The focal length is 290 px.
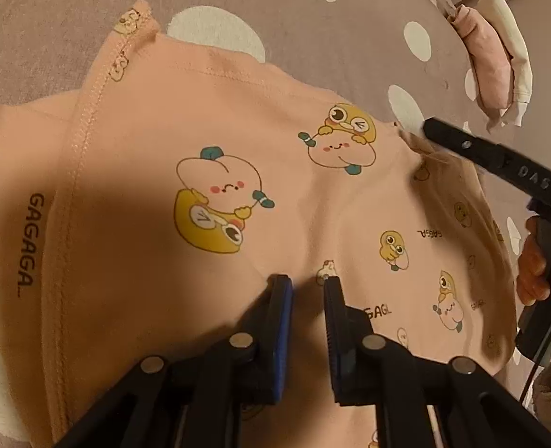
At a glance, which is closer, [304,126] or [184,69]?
[184,69]

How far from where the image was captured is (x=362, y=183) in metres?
0.164

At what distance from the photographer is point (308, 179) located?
0.144 m

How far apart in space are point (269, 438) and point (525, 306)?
20.8 centimetres

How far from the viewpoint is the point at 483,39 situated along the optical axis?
0.353 m

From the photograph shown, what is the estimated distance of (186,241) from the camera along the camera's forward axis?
0.103 meters

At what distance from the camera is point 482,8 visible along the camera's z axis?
0.347m

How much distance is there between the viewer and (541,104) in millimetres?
722

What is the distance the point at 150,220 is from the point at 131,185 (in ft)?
0.047

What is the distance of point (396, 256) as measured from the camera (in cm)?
16.4

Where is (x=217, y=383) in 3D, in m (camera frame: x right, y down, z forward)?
(-0.016, 0.040, 0.065)

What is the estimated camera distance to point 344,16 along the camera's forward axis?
25.0cm

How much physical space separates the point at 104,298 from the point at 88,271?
0.034ft

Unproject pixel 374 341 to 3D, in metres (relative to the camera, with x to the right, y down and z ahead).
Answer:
(0.029, 0.035, 0.078)

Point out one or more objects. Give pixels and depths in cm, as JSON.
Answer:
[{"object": "peach cartoon-print garment", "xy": [226, 166], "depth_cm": 12.1}]

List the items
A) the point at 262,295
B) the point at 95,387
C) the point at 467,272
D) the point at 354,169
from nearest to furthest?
1. the point at 95,387
2. the point at 262,295
3. the point at 354,169
4. the point at 467,272

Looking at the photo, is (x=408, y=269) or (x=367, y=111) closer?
(x=408, y=269)

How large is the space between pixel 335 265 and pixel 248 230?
0.046 m
